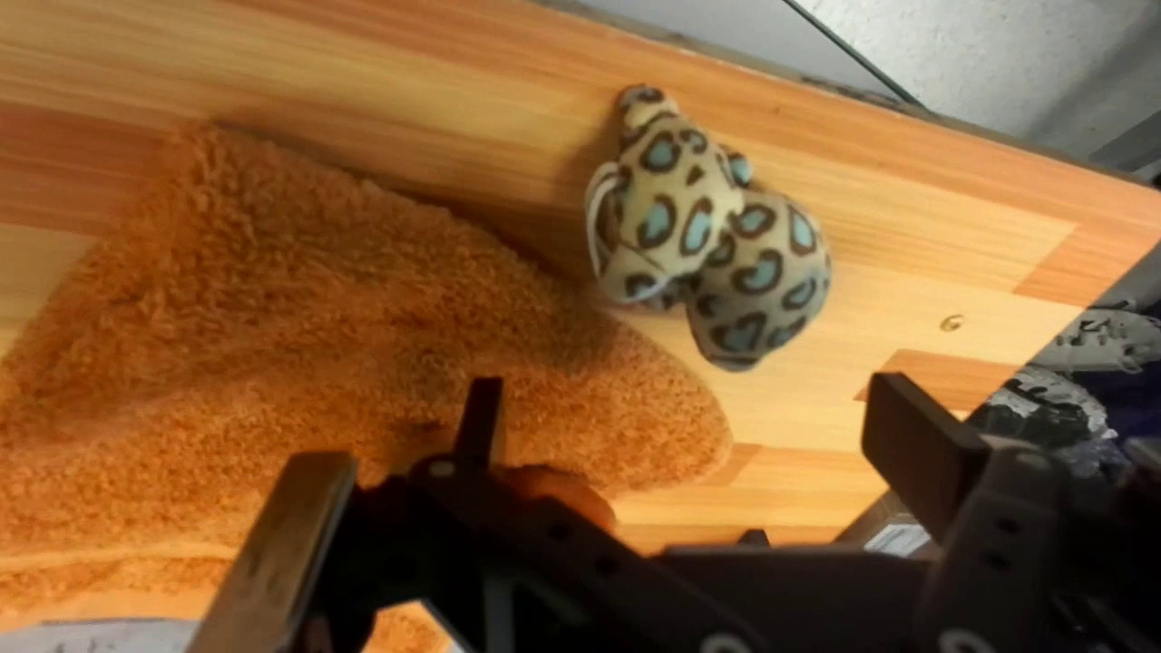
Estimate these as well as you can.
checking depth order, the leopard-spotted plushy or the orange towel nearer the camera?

the leopard-spotted plushy

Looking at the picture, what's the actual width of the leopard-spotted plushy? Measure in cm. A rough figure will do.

roughly 6 centimeters

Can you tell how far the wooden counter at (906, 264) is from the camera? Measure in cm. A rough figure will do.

roughly 21 centimeters

